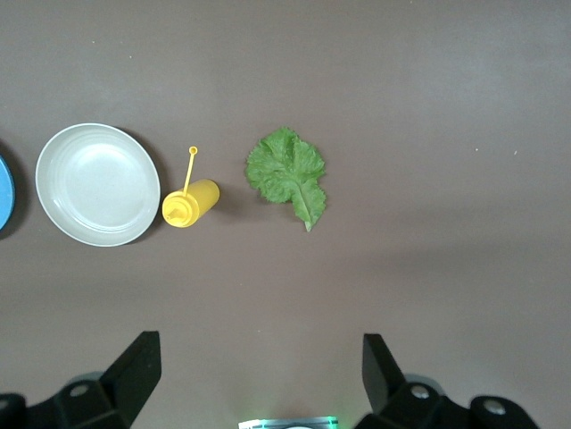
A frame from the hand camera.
Operator: If a divider is placed between the lettuce leaf and the yellow plastic squeeze bottle at column 185, row 205, on which side of it in the image does the yellow plastic squeeze bottle at column 185, row 205 end up, right or left?
Robot: left
Operator: If the lettuce leaf is going to bump into the yellow plastic squeeze bottle at column 185, row 205 by moving sideways, it has to move which way in the picture, left or right?
Robot: left
